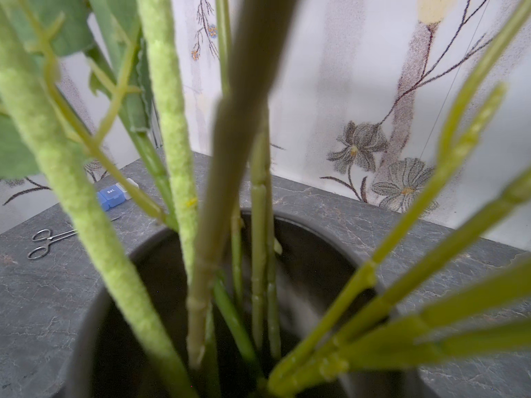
the black vase located at (111,378) offset left or right (centimeters; positive means right)	-3.9
